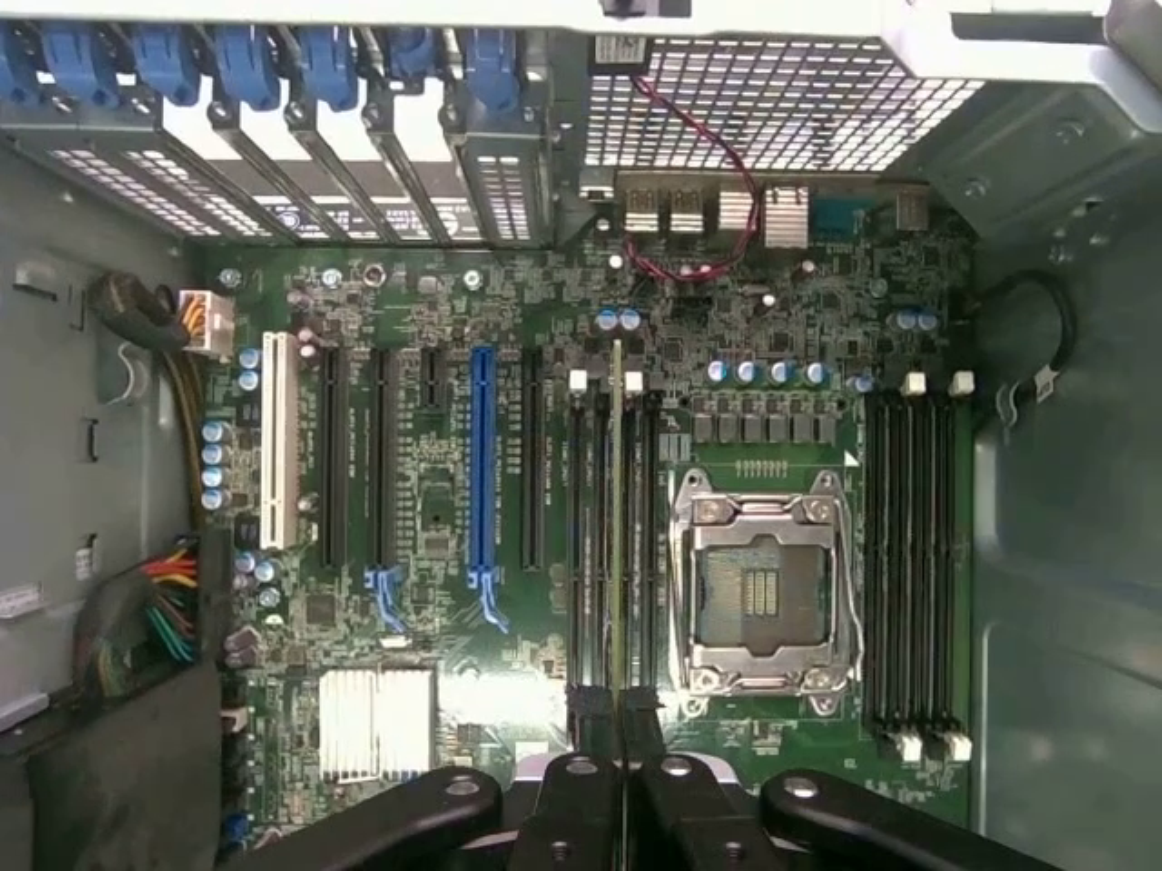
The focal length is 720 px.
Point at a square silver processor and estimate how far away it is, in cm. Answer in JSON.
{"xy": [765, 621], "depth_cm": 29.6}
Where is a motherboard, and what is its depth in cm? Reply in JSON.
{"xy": [518, 476], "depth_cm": 29.6}
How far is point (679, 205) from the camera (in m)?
0.28
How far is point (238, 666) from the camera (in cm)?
28.3
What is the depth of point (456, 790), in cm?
9.8
